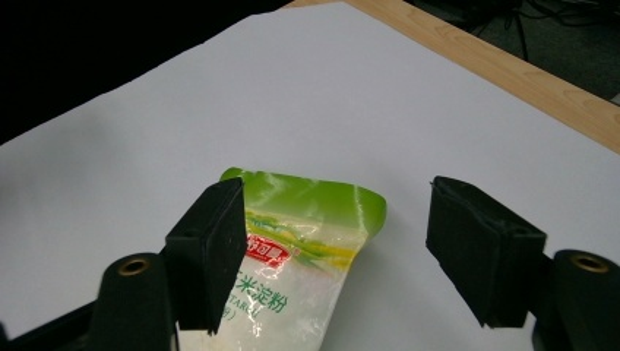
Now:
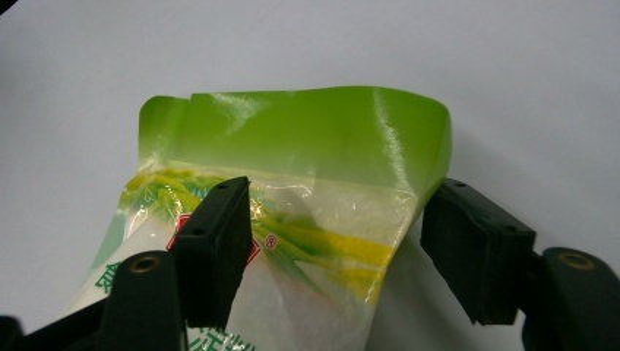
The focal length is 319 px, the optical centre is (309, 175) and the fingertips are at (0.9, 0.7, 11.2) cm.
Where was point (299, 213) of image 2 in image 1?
[313, 238]
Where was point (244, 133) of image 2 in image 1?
[284, 196]
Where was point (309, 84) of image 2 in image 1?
[319, 172]
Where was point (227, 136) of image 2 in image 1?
[273, 196]
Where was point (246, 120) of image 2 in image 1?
[285, 189]
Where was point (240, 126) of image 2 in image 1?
[281, 192]
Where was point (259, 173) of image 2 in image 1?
[293, 217]
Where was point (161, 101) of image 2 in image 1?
[235, 170]
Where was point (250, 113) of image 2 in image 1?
[288, 186]
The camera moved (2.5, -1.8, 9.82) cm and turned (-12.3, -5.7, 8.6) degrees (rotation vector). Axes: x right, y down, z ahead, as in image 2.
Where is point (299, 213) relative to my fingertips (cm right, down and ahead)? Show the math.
Same point in image 1: (313, 238)
Lens distortion: small
With the camera's turn undone = (313, 238) rotated by (12.3, 5.7, -8.6) degrees = (349, 165)
Shift in x = 349 - 299 = 50 px
Pixels from centre = 349 - 309 = 40 px
Depth = (focal length · move right - pixels from centre · move ahead) / shift = (319 · 2.5 - 40 · 9.82) / 50 = (797.5 - 392.8) / 50 = 404.7 / 50 = 8.1 cm
Right of the camera = (x - centre x) · depth / focal length = (299 - 309) · 8.1 / 319 = -0.3 cm
Down from the camera = (y - centre y) · depth / focal length = (213 - 175) · 8.1 / 319 = 1.0 cm
From the fingertips = (right, down, depth) - fingertips = (-0.3, 1.0, 8.1) - (0.9, 0.7, 11.2) = (-1.2, 0.3, -3.1) cm
Between the fingers? maybe
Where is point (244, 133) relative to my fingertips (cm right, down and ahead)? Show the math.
Same point in image 1: (284, 196)
Lens distortion: small
With the camera's turn undone = (284, 196) rotated by (12.3, 5.7, -8.6) degrees = (314, 129)
Shift in x = 314 - 244 = 70 px
Pixels from centre = 314 - 309 = 5 px
Depth = (focal length · move right - pixels from centre · move ahead) / shift = (319 · 2.5 - 5 · 9.82) / 70 = (797.5 - 49.1) / 70 = 748.4 / 70 = 10.7 cm
Right of the camera = (x - centre x) · depth / focal length = (244 - 309) · 10.7 / 319 = -2.2 cm
Down from the camera = (y - centre y) · depth / focal length = (133 - 175) · 10.7 / 319 = -1.4 cm
From the fingertips = (right, down, depth) - fingertips = (-2.2, -1.4, 10.7) - (0.9, 0.7, 11.2) = (-3.1, -2.1, -0.5) cm
Between the fingers? no
